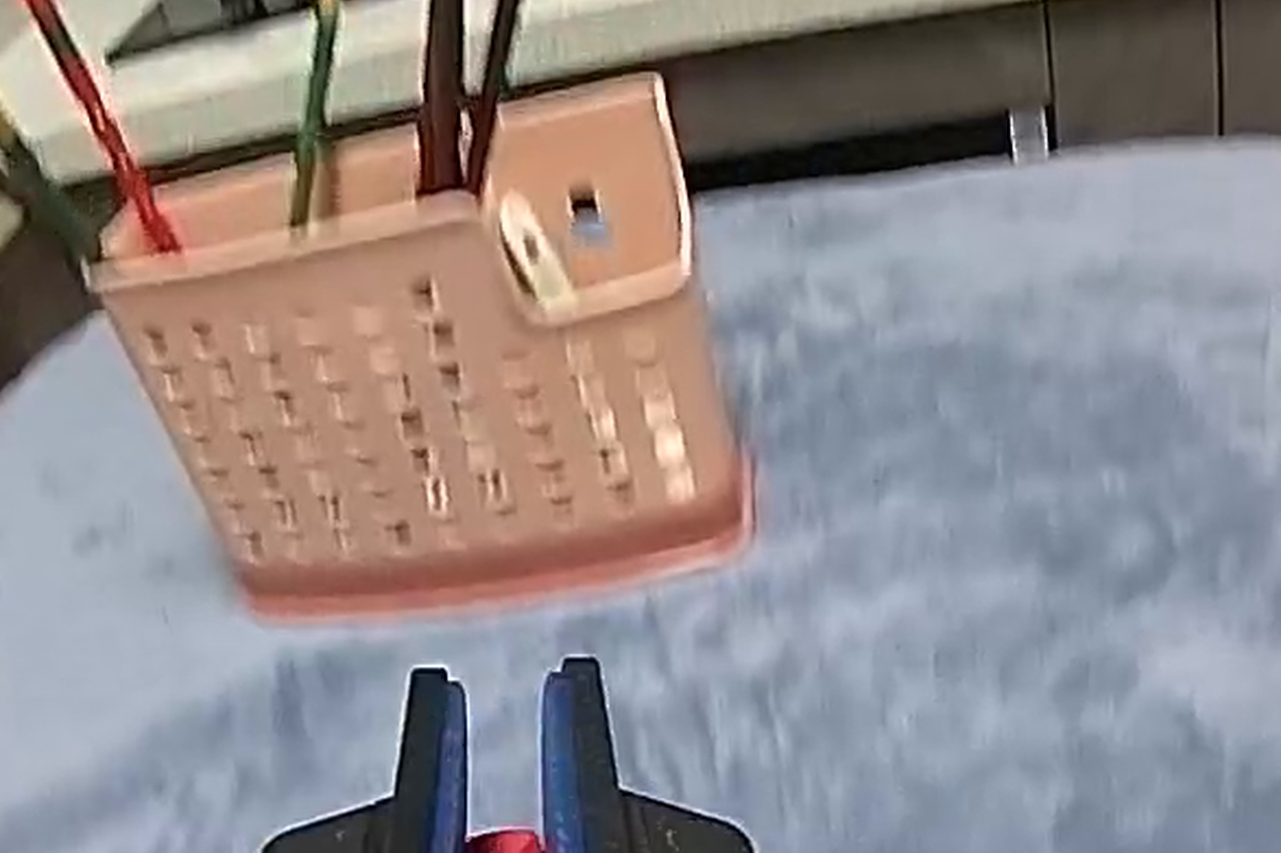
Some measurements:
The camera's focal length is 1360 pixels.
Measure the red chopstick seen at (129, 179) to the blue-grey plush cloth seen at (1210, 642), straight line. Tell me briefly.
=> Roughly 0.377 metres.
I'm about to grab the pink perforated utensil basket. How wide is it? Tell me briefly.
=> About 0.181 metres across.
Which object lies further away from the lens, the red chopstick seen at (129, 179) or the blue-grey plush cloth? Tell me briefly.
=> The red chopstick is more distant.
